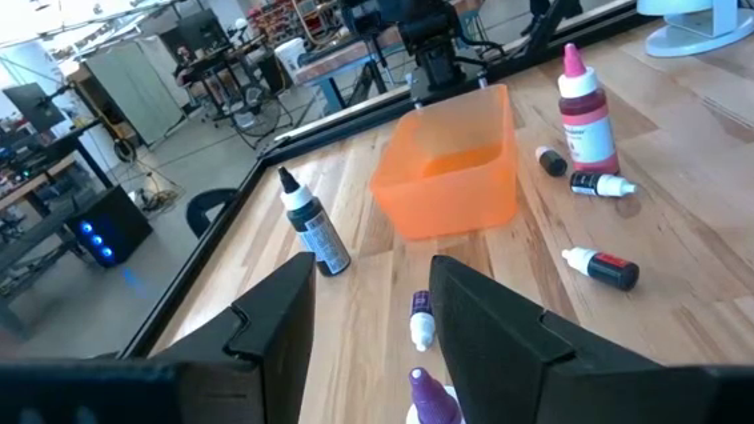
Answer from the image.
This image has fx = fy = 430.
the purple cap at x=440, y=416 forward distance from tips along the gripper's axis ... 13 millimetres
left or right from the fingertips to the purple cap at x=440, y=416 ... Right
the bottle at x=307, y=215 left-right offset relative to the gripper ... Left: 43 millimetres
the bottle at x=307, y=215 distance along gripper axis ... 281 millimetres
